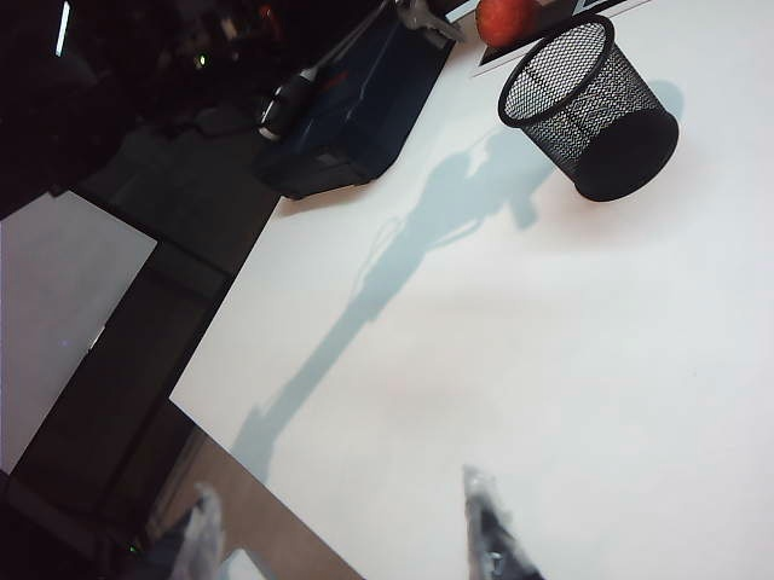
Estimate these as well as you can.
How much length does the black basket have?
12.9 cm
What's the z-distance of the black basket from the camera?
35.4 cm
